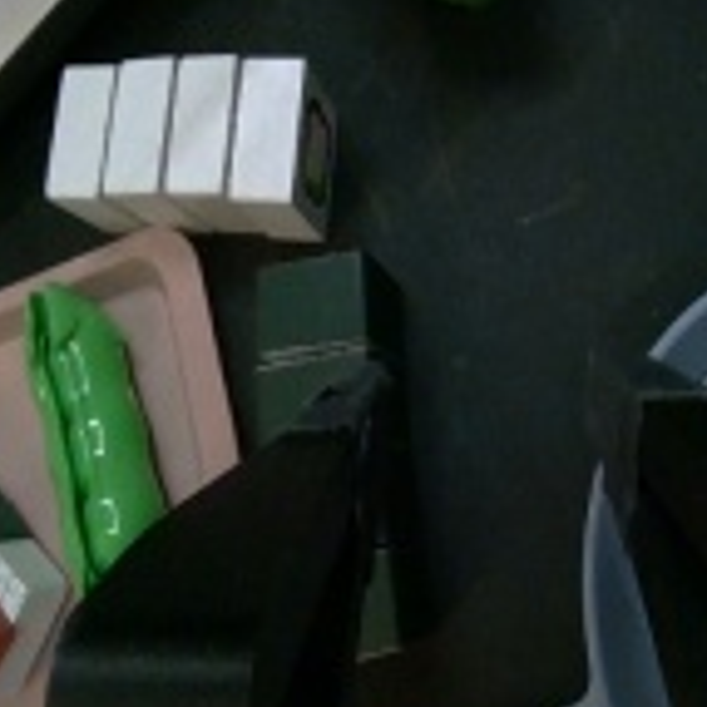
Q1. Guess how far pixel 170,37 is from the lens.
A1. 299 millimeters

Q2. Less than 130 millimeters between the lens and pixel 521,135? True or false?
A2. false

Q3. From the camera, how far is pixel 304,284?
A3. 229 millimeters

Q4. Taking 600 millimeters as the threshold, is pixel 412,378 beyond it from the camera? True or false?
A4. false

Q5. Is it pixel 704,71 or pixel 2,393 that's farther from the camera?
A5. pixel 2,393

